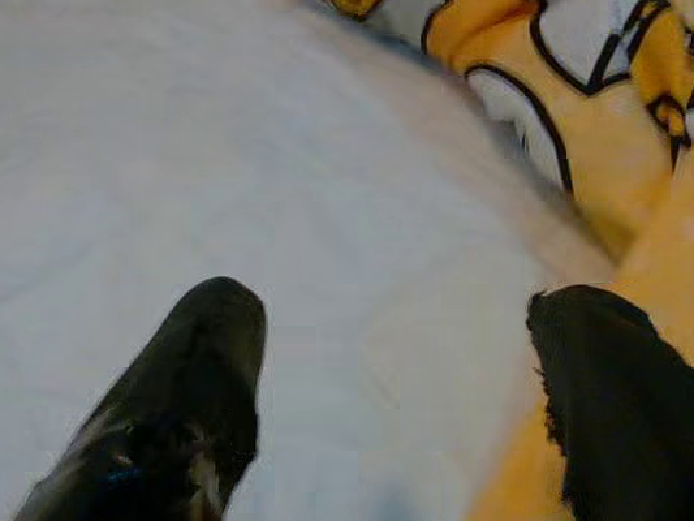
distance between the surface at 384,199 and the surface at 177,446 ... 10 inches
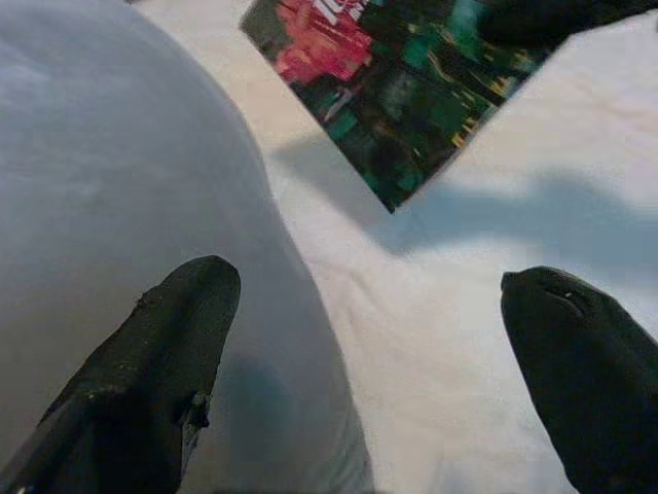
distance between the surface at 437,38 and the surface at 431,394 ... 8 inches
